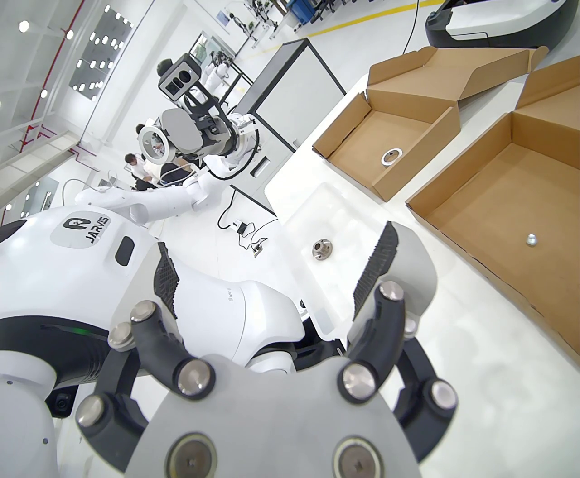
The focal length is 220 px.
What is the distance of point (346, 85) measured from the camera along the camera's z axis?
222.2cm

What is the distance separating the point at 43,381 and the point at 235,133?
1.486 ft

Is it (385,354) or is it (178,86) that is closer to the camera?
(385,354)

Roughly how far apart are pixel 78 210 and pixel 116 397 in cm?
40.9

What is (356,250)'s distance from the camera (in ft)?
1.598

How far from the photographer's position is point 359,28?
2.600m

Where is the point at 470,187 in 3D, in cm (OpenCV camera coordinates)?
(34.4, -8.1, 36.7)

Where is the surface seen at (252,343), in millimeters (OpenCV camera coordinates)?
(-56, 238, 464)

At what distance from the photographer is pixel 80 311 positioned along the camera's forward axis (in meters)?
0.268

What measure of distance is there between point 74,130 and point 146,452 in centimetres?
740.2

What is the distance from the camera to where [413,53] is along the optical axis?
60.4 cm

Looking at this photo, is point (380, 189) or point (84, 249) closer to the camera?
point (84, 249)

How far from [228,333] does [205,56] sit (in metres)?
6.088

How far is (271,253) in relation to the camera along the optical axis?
2035 mm

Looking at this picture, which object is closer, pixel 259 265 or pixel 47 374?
pixel 47 374

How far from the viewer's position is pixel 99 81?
4613mm

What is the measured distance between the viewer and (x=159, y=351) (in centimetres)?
6.4

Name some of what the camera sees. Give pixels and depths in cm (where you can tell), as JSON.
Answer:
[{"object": "hub", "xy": [321, 247], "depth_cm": 53.5}, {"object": "white ring", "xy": [392, 155]}]
